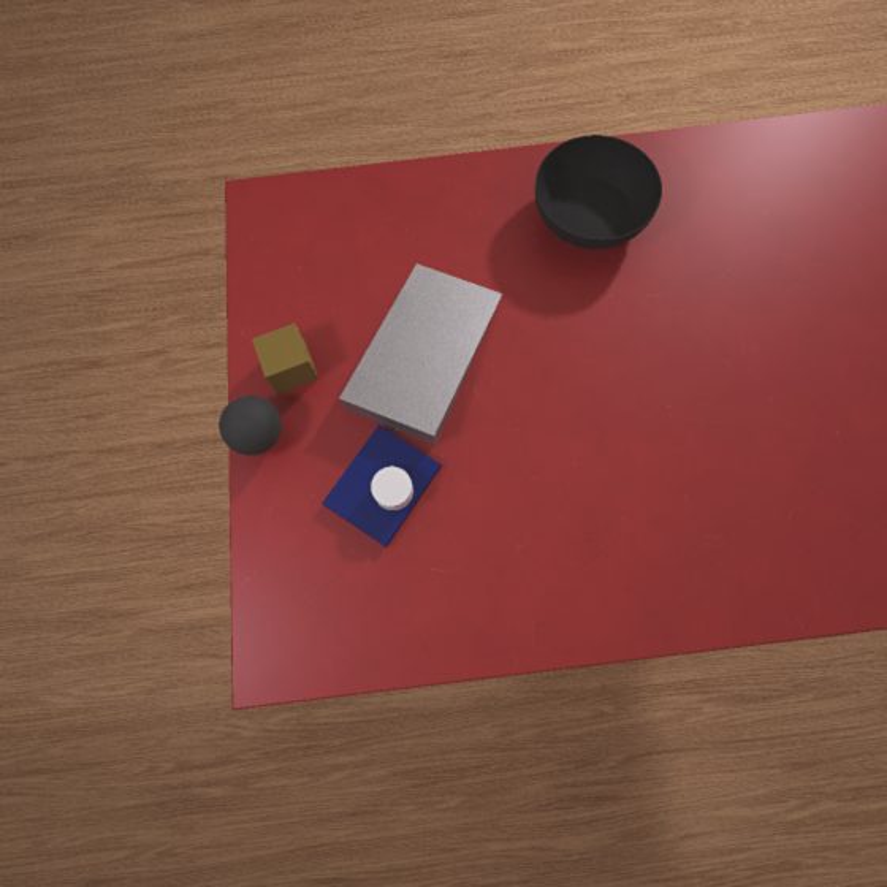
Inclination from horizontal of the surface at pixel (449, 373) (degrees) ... 9
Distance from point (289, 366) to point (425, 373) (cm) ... 15.3
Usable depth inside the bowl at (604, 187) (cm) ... 4.7
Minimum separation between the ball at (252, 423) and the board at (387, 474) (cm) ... 8.1
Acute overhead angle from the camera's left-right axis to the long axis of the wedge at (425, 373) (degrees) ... 67
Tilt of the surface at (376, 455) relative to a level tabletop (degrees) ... 0
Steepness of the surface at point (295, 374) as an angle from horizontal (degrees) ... 89
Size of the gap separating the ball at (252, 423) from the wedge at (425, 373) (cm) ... 6.9
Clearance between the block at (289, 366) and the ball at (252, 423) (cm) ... 1.9
